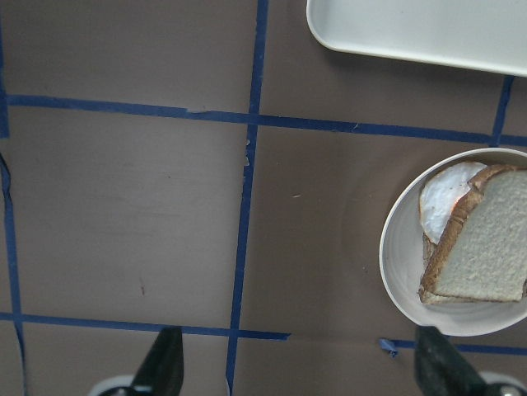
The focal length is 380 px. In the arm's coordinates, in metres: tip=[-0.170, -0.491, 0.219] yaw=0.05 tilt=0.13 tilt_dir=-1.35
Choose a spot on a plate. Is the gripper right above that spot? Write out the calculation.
Plate: pixel (464, 319)
Spot straight below the gripper: (273, 201)
Gap right in the image: about 0.203 m
Gap up in the image: about -0.136 m
Image right, in the arm's axes = (cos(yaw), sin(yaw)) = (cos(0.05), sin(0.05)) = (0.999, 0.050)
Image up, in the arm's axes = (-sin(yaw), cos(yaw)) = (-0.050, 0.999)
Move = gap right * image right + gap up * image up = 0.203 * (0.999, 0.050) + (-0.136) * (-0.050, 0.999) = (0.210, -0.126) m
Target = tip + move = (-0.170, -0.491) + (0.210, -0.126) = (0.040, -0.617) m
Length of the move = sqrt(0.210^2 + (-0.126)^2) = 0.245 m
Lined up (within 0.02 m)? 0.245 >= 0.02, so no
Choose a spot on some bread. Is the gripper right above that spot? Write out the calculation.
Bread: pixel (478, 260)
Spot straight below the gripper: (273, 201)
Gap right in the image: about 0.197 m
Gap up in the image: about -0.056 m
Image right, in the arm's axes = (cos(yaw), sin(yaw)) = (cos(0.05), sin(0.05)) = (0.999, 0.050)
Image up, in the arm's axes = (-sin(yaw), cos(yaw)) = (-0.050, 0.999)
Move = gap right * image right + gap up * image up = 0.197 * (0.999, 0.050) + (-0.056) * (-0.050, 0.999) = (0.200, -0.046) m
Target = tip + move = (-0.170, -0.491) + (0.200, -0.046) = (0.030, -0.537) m
Length of the move = sqrt(0.200^2 + (-0.046)^2) = 0.205 m
Lined up (within 0.02 m)? 0.205 >= 0.02, so no
